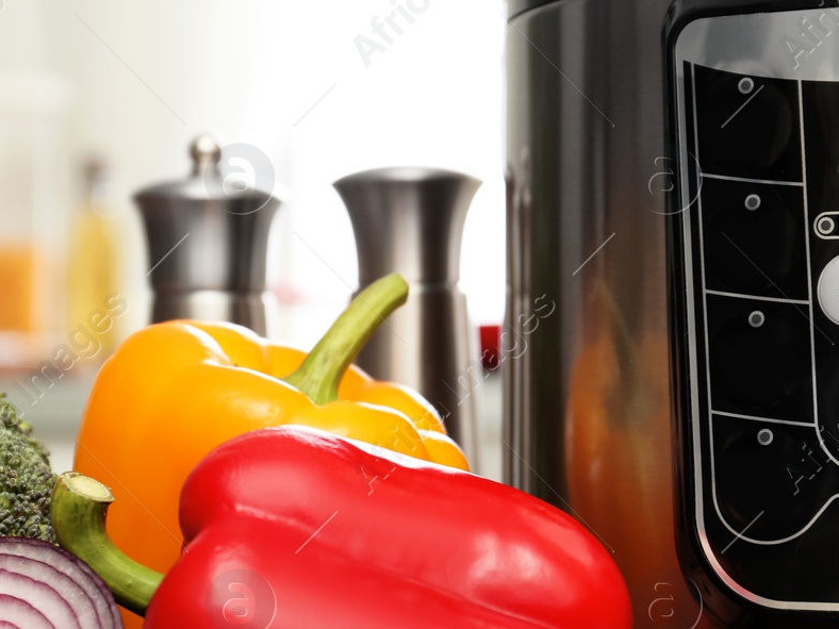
Input: Quick one: depth of the metal pepper grinder located at (430, 266), in cm? Leave out the unit.
Output: 58.4
Input: How distant is the red onion half located at (27, 619) from the metal pepper grinder located at (430, 266), in cm? Leave out the unit.
Output: 19.6
Input: Can you tell how far the yellow bell pepper located at (226, 403) is from the camera, in cm? Leave out the unit.
Output: 49.6
Input: i need the depth for the red onion half located at (27, 619)
[cm] Leave out the unit.
Output: 43.2
